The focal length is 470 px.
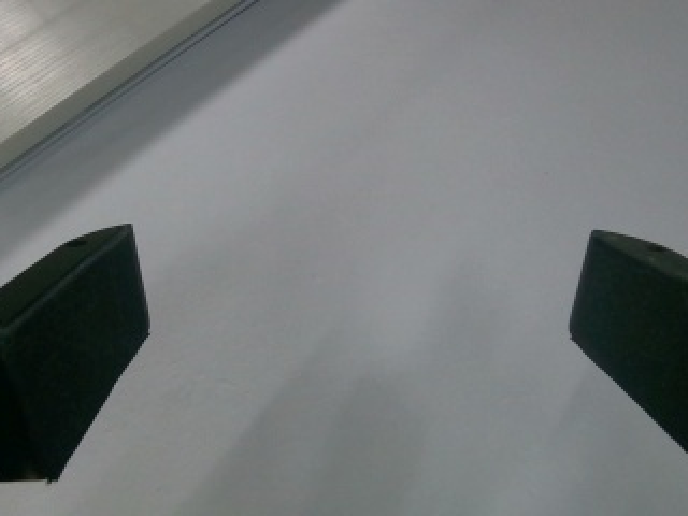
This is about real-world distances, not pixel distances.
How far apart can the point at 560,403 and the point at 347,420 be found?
0.060 meters

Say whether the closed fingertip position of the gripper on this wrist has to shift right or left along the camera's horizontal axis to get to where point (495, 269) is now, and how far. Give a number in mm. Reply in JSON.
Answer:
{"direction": "right", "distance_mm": 44}

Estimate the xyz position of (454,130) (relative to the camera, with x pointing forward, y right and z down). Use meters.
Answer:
(0.192, 0.045, -0.052)

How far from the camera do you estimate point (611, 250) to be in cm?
8.5

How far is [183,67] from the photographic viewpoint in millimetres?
232

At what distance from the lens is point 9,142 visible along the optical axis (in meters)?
0.193

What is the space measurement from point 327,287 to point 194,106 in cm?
11.8

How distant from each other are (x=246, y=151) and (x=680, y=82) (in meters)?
0.183

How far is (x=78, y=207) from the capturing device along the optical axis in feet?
0.613

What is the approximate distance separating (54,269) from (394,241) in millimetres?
112

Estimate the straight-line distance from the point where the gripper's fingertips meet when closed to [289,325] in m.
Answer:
0.050

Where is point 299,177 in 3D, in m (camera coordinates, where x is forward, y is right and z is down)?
(0.185, -0.018, -0.032)

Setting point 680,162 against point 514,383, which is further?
point 680,162

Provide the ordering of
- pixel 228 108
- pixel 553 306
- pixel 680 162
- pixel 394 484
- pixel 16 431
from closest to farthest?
pixel 16 431
pixel 394 484
pixel 553 306
pixel 680 162
pixel 228 108

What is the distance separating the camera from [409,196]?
17.6 centimetres

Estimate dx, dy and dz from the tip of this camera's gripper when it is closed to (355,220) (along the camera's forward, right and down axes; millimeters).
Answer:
(60, -2, -16)

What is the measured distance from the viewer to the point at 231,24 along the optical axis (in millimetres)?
249

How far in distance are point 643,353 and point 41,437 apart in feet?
0.310

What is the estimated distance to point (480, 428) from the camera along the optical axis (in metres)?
0.130

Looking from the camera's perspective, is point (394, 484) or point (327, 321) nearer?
point (394, 484)

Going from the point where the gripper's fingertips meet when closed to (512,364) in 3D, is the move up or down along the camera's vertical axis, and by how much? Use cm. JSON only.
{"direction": "down", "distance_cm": 2.9}

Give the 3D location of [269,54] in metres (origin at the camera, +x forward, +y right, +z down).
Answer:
(0.231, -0.037, -0.102)

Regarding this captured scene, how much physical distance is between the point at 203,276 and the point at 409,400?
0.270 ft

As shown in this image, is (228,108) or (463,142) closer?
(463,142)

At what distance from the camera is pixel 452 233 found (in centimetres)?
16.5

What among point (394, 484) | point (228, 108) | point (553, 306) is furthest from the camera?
point (228, 108)

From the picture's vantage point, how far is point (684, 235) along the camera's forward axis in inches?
6.22
